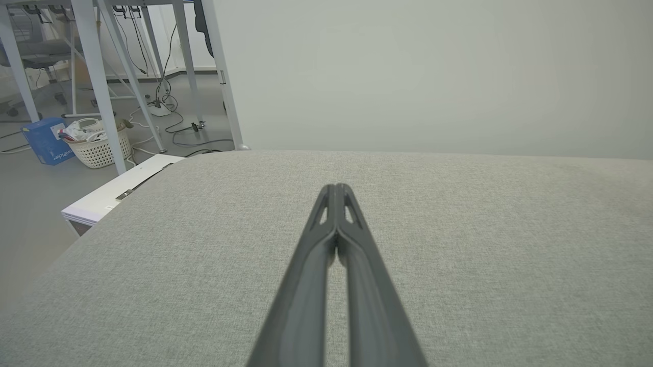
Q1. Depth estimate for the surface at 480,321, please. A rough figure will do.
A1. I'd say 8 in.

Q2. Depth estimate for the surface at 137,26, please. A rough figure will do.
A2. I'd say 82 in.

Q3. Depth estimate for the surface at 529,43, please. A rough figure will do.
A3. I'd say 20 in.

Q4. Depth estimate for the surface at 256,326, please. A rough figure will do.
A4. I'd say 8 in.

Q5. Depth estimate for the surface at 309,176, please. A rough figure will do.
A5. I'd say 15 in.

